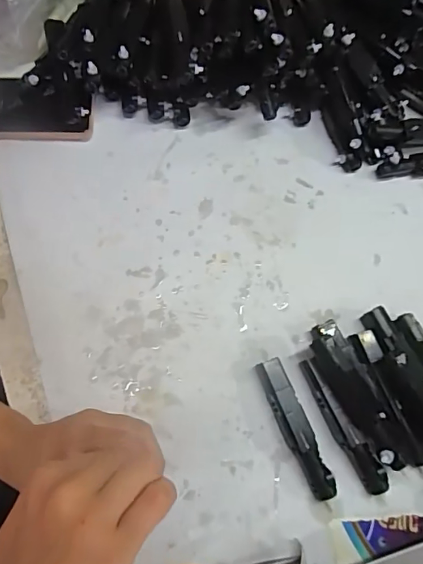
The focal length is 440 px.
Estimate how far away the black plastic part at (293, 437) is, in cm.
39.0
